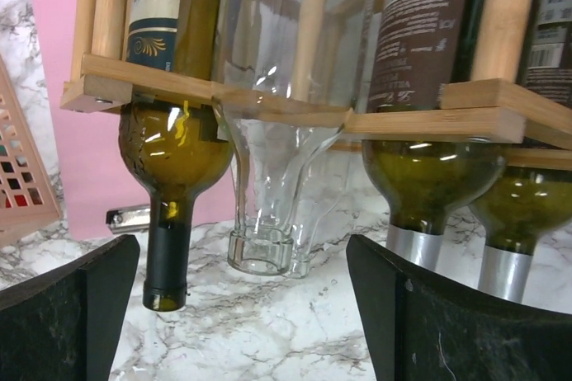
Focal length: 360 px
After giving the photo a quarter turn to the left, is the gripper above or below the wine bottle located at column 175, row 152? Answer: Above
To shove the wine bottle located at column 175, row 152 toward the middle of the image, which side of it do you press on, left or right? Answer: Left
